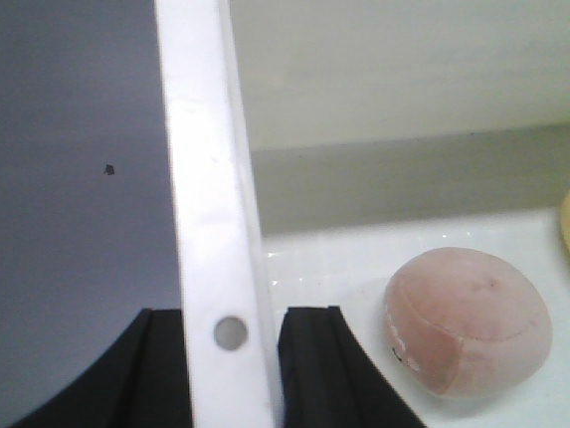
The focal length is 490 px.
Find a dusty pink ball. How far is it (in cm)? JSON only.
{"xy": [469, 327], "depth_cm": 23.8}
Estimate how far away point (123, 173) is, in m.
1.262
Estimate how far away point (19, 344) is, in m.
1.154
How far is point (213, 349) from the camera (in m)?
0.081
